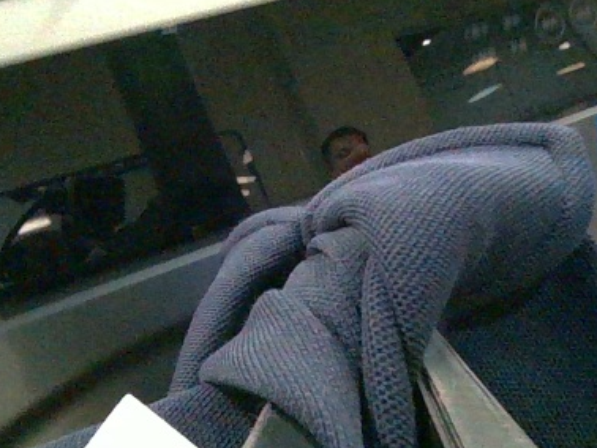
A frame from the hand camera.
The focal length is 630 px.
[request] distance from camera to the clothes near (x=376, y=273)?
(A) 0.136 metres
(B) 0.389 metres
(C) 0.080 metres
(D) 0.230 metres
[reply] C
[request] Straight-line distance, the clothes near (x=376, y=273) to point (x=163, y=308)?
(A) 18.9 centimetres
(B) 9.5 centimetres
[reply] A
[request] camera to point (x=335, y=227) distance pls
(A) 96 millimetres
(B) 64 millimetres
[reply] A
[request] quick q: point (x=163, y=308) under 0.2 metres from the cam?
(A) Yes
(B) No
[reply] B
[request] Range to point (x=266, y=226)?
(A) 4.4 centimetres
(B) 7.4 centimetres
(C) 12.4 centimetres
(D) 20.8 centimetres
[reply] C
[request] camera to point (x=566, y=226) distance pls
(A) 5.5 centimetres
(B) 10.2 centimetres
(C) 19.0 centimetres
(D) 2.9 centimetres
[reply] B
